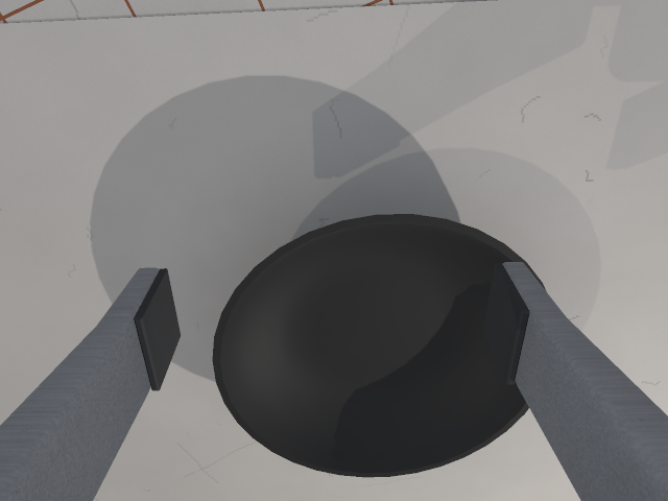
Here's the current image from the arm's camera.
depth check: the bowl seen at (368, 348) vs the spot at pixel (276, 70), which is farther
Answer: The bowl seen at (368, 348).
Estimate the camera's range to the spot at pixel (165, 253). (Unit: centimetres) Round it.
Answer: The camera is 21 cm from the spot at pixel (165, 253).
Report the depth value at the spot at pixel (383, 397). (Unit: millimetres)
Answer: It's about 243 mm away.
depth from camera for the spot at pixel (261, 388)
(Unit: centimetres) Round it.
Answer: I'd estimate 22 cm.
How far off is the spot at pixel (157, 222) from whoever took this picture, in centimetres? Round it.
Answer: The camera is 20 cm from the spot at pixel (157, 222).
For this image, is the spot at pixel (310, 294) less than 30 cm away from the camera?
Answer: Yes
